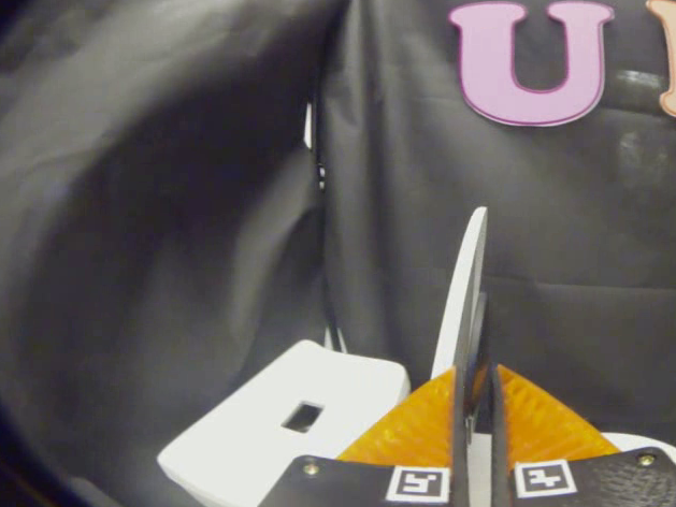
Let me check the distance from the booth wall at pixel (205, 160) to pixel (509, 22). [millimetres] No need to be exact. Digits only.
608

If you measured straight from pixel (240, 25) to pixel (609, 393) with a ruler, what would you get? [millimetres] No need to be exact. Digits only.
1032

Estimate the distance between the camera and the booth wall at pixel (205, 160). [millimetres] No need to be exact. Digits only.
426

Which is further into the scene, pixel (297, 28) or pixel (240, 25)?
pixel (297, 28)

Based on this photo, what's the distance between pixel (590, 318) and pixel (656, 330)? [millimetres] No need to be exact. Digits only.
160

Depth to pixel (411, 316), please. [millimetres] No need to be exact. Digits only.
692

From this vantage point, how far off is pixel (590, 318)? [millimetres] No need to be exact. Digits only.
538

